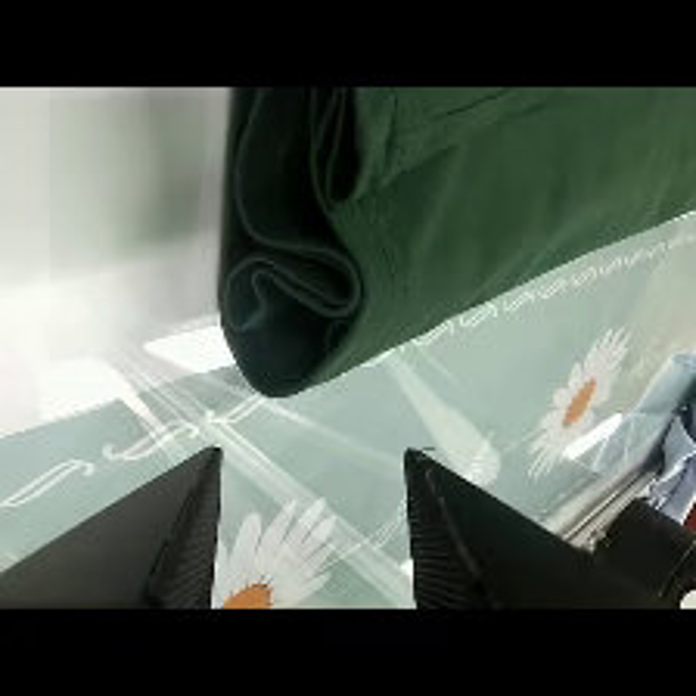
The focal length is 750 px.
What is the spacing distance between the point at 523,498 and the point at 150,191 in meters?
0.42

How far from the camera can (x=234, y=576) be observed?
28.9cm

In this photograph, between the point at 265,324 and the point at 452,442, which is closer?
the point at 265,324

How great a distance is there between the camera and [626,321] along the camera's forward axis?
0.51 m

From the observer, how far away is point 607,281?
0.44m

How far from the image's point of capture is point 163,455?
227 millimetres

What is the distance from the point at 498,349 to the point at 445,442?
2.13 inches

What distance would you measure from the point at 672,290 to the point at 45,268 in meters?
0.51

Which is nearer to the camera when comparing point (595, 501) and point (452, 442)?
point (452, 442)

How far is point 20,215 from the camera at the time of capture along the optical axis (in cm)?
15.9

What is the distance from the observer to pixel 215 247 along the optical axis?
203 mm

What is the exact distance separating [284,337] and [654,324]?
0.42m

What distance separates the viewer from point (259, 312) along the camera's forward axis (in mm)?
224

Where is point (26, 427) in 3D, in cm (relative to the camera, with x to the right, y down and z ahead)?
(-7.4, 1.7, 18.5)

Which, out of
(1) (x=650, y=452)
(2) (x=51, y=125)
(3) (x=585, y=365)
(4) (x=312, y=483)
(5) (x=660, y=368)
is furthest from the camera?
(1) (x=650, y=452)

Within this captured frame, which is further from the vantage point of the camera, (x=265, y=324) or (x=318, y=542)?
(x=318, y=542)

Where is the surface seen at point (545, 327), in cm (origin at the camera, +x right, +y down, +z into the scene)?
(12.0, -1.8, 40.5)

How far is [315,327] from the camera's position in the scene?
0.23m

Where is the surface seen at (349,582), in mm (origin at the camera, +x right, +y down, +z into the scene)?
(13, 111, 373)

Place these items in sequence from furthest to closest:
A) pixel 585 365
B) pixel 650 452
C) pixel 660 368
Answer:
1. pixel 650 452
2. pixel 660 368
3. pixel 585 365

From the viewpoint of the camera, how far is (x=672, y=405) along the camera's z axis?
2.494 ft

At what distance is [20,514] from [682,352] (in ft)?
2.07

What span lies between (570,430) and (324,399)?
1.027ft
